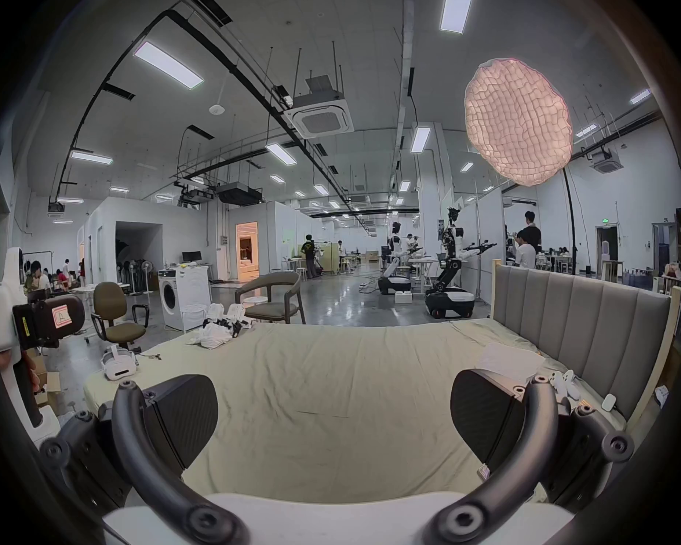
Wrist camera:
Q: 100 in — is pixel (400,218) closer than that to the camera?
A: No.
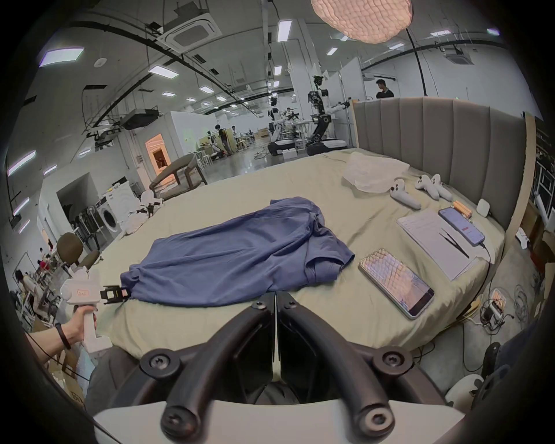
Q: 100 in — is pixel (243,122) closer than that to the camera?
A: No.
